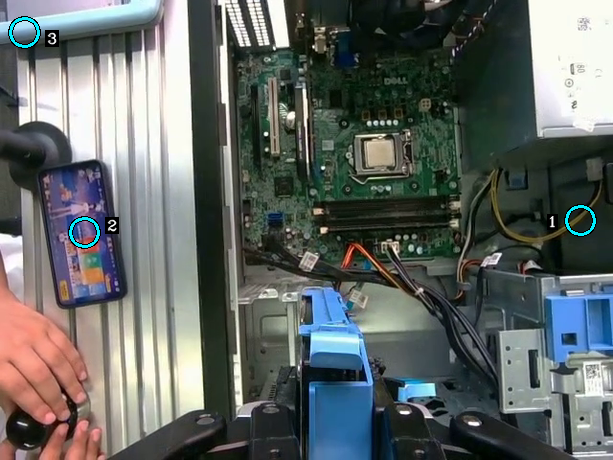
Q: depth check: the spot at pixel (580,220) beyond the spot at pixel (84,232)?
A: nope
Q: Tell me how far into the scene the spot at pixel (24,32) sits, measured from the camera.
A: 0.43m
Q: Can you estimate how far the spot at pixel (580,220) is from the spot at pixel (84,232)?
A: 0.54m
